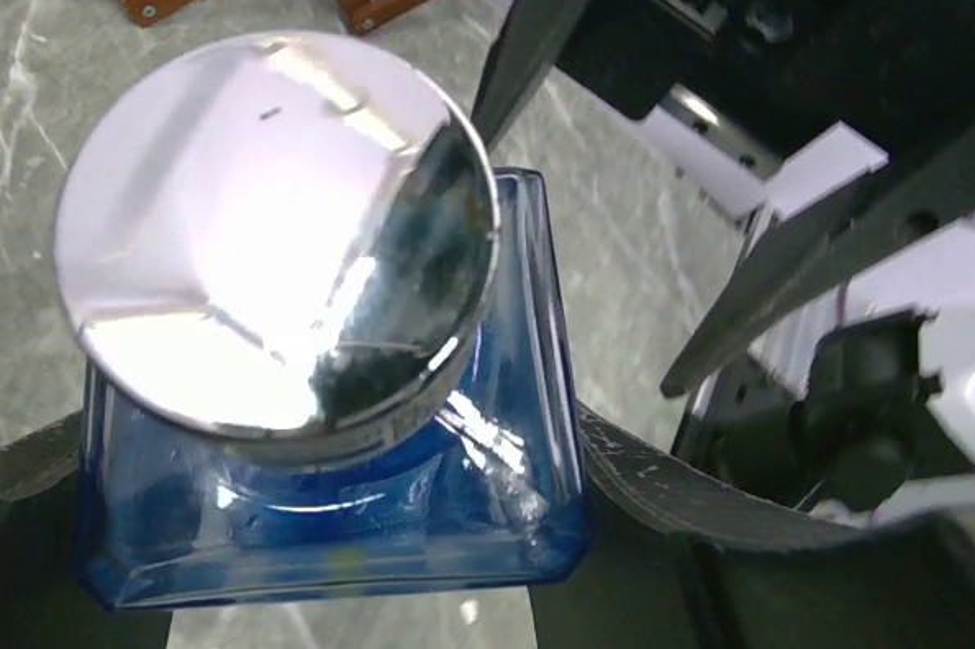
[request] Is the shiny silver screw cap at (279,208) less broad than 5 cm?
[reply] yep
[request] Work out the camera-relative left/right, up/down and forward/back move that takes the bottle at (308,267) to the spot where the shiny silver screw cap at (279,208) is. (in centimetres)
[reply] left 0.3 cm, up 0.5 cm, forward 0.1 cm
